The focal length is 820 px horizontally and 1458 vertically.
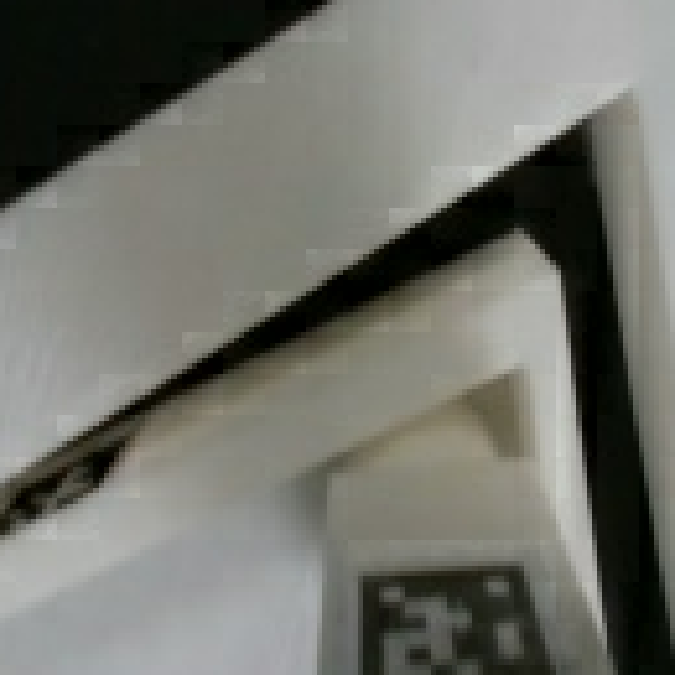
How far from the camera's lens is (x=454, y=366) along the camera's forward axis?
0.389 ft

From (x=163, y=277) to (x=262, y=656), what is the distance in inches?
2.11

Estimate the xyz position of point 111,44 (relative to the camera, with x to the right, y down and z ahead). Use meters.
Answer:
(-0.038, -0.028, 0.144)

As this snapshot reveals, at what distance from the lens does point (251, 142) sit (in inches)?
4.58

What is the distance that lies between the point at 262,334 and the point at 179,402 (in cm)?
1.5

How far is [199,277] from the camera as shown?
11.9 cm

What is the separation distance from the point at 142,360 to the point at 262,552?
0.040m

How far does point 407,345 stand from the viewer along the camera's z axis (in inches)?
4.67

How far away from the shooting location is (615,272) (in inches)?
5.57

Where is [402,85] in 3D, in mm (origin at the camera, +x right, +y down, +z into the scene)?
(9, -20, 115)

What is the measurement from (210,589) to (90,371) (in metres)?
0.042

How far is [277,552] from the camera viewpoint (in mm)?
152

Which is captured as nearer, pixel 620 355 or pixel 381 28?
pixel 381 28

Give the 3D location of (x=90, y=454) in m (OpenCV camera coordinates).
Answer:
(-0.039, 0.011, 0.135)

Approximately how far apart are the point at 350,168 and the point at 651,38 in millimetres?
43

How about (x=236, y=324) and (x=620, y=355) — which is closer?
(x=236, y=324)

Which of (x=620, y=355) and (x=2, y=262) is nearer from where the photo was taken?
(x=2, y=262)

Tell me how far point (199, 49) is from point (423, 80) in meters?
0.046

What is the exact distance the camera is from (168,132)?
0.116 m

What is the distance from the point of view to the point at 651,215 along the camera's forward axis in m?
0.116

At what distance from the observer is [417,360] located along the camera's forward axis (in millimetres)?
119
